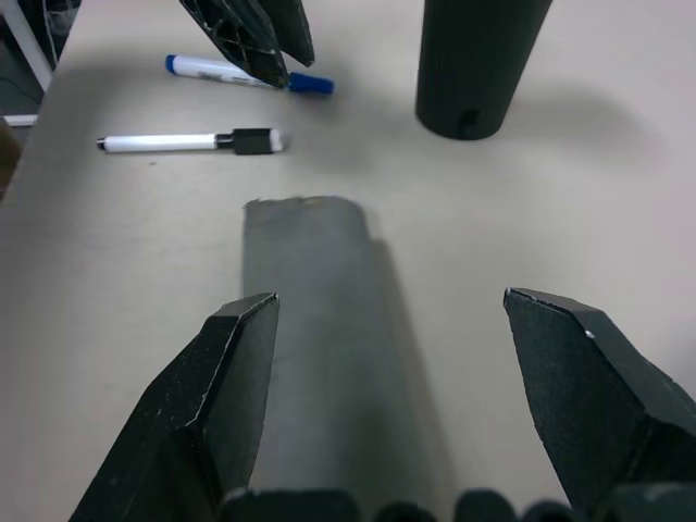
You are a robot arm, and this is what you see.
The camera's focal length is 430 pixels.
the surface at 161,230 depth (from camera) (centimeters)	19.8
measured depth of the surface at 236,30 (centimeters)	20.9
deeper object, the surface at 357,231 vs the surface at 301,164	surface at 301,164
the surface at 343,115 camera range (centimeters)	25.4
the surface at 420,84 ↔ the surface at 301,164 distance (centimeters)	8.2
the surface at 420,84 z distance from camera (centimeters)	23.8
